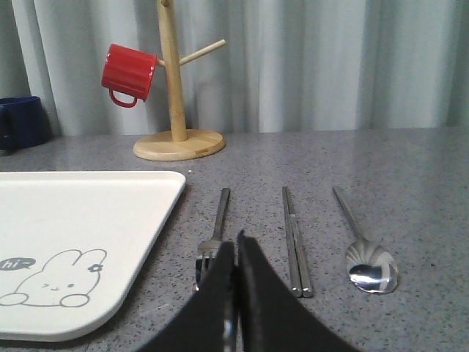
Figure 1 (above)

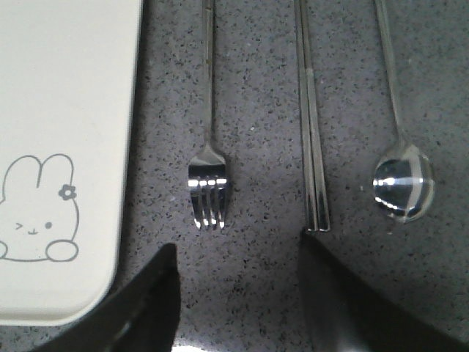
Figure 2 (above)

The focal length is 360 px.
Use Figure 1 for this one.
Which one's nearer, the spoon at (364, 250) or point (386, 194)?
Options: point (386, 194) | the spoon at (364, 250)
the spoon at (364, 250)
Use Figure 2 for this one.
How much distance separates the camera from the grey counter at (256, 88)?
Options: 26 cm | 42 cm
26 cm
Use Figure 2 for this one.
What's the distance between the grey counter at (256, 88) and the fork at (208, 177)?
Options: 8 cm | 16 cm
8 cm
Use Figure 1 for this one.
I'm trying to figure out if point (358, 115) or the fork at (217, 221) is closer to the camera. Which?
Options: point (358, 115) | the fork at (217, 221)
the fork at (217, 221)
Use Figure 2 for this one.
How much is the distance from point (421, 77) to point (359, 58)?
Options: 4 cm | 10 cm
4 cm
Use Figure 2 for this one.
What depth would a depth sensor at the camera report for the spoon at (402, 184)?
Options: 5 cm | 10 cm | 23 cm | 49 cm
23 cm
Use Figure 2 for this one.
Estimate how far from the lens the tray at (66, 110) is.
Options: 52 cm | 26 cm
26 cm
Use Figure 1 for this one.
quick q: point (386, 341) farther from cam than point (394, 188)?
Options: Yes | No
No
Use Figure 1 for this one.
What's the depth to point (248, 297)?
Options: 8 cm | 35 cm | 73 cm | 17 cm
8 cm
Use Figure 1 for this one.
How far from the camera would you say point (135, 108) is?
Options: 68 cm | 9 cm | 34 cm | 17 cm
68 cm
